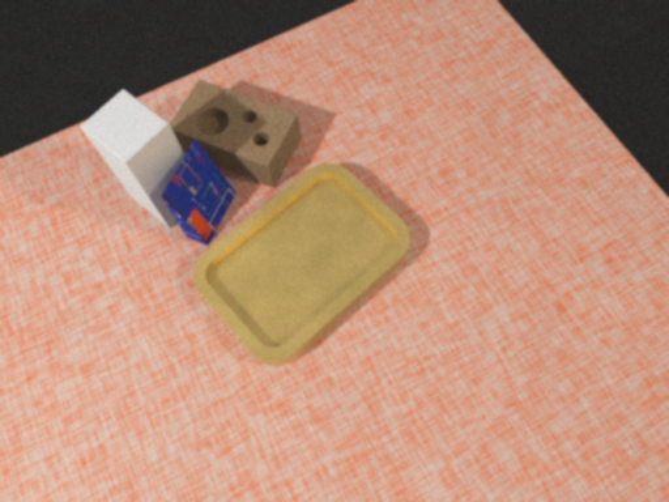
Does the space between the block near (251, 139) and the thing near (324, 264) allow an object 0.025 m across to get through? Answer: no
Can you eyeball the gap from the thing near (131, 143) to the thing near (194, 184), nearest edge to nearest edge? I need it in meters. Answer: roughly 0.004 m
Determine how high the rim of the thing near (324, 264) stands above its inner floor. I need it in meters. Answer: roughly 0.008 m
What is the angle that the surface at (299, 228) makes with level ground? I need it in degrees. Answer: roughly 0 degrees
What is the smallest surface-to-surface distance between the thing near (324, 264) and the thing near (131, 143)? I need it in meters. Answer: roughly 0.042 m
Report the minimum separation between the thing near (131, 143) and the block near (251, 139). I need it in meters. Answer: roughly 0.015 m
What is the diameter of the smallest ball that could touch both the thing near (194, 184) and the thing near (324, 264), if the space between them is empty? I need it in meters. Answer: roughly 0.011 m
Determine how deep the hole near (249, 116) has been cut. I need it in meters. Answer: roughly 0.008 m
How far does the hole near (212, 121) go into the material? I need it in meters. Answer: roughly 0.010 m
